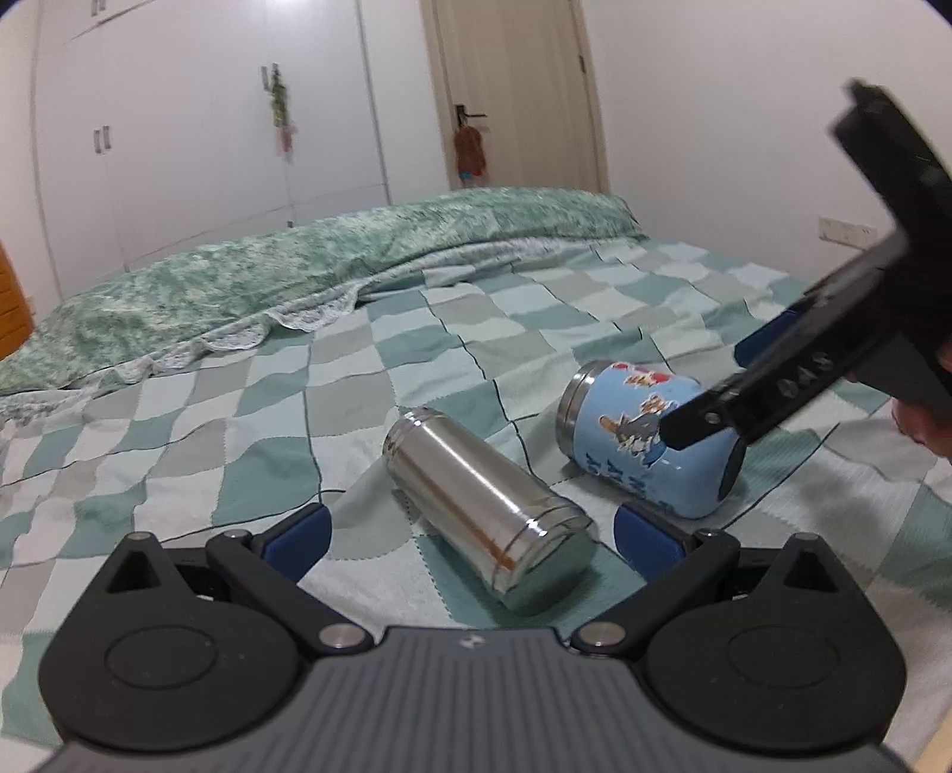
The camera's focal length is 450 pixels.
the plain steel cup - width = 58 mm
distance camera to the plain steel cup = 211 mm
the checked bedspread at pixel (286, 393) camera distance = 493 mm
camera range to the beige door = 1786 mm
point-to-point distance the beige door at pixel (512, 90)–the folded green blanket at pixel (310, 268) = 1656 mm
